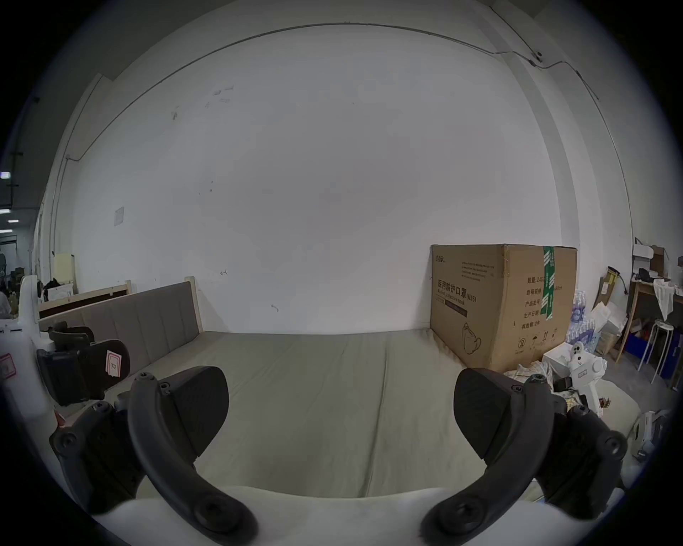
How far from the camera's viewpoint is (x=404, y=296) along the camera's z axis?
3.661ft

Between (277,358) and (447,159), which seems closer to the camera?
(277,358)

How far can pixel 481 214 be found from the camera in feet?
3.393

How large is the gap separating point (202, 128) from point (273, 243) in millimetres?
1129

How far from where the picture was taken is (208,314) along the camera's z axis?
1.157 metres

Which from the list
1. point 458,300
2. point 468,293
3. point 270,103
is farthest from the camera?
point 270,103

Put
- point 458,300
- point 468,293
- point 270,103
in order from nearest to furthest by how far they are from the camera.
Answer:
point 468,293 → point 458,300 → point 270,103

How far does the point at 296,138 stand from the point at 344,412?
4.458 ft

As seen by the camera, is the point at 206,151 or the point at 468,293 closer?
the point at 468,293

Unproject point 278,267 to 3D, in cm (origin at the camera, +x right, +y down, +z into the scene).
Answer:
(-36.2, -3.4, 111.4)

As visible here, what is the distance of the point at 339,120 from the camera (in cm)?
99.7

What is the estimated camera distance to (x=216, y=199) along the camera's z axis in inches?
42.38

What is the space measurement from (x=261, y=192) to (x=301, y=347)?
0.901 meters

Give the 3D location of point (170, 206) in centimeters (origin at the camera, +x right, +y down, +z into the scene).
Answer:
(-126.2, -49.3, 108.5)

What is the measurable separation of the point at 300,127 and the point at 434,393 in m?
1.482

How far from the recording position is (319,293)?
112.5cm

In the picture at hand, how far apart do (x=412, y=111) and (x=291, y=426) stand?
5.442 ft

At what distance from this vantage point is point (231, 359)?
81.1 centimetres

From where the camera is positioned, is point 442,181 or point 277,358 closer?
point 277,358

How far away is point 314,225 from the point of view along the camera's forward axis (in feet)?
3.551

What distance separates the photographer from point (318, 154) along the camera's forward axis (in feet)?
3.383

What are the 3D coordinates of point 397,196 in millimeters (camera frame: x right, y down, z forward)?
(310, -428, 1049)

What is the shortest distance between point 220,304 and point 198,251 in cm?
38.5
